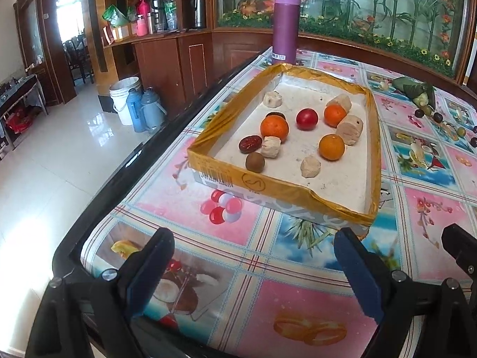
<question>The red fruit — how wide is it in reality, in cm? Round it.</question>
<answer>3 centimetres.</answer>
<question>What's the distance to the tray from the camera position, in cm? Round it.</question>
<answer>17 centimetres.</answer>
